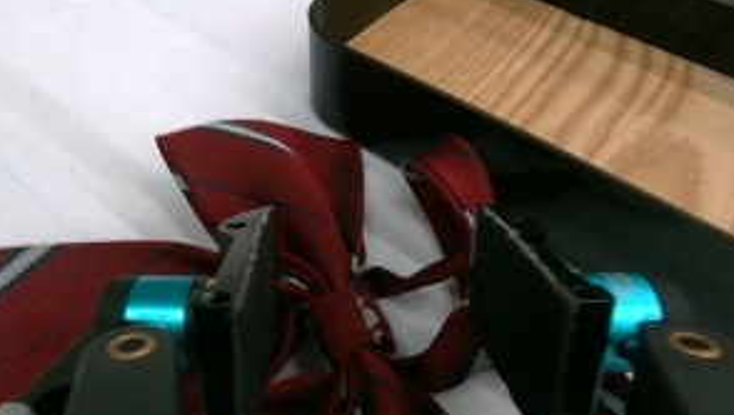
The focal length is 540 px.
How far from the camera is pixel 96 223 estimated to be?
0.135 metres

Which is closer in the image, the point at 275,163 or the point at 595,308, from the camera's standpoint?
the point at 595,308

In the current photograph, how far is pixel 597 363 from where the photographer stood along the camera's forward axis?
0.226 feet

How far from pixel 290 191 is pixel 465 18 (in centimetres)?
11.6

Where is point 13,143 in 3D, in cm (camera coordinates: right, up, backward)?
(-10.3, 1.9, -14.9)

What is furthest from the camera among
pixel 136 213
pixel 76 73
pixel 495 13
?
pixel 495 13

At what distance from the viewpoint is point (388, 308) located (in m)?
0.127

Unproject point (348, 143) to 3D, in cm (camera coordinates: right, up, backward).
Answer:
(-0.5, 1.7, -15.1)

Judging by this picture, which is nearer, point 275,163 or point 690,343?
point 690,343

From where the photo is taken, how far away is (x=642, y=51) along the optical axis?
0.192m

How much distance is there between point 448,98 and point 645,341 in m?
0.079

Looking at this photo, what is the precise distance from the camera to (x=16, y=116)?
0.515 feet

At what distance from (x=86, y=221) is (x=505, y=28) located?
149 millimetres

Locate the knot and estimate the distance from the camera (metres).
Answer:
(348, 318), 0.099 metres

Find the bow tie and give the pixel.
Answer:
[38,296]

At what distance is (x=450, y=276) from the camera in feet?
0.406

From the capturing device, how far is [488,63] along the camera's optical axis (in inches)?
7.13

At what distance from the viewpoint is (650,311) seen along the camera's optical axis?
0.237 feet

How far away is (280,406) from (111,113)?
4.50 inches
